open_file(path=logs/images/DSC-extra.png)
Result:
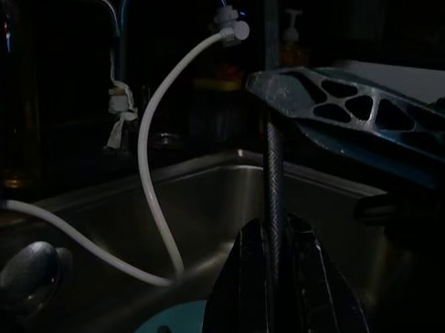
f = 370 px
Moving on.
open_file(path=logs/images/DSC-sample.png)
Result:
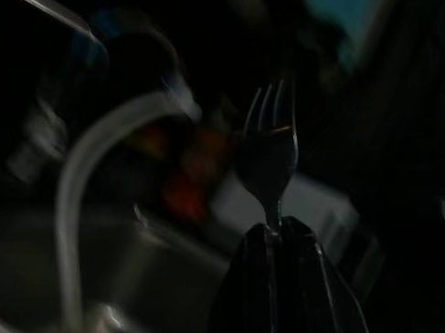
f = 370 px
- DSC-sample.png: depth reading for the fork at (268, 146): 5.1 inches
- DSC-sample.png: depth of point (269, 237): 3.6 inches
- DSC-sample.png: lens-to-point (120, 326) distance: 25.2 inches
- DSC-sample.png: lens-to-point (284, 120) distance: 5.3 inches
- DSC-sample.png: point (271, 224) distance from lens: 4.3 inches
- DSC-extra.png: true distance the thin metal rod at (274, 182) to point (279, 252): 0.7 inches
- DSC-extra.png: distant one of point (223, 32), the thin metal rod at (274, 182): point (223, 32)
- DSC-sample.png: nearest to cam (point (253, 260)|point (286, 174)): point (253, 260)
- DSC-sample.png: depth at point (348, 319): 2.7 inches
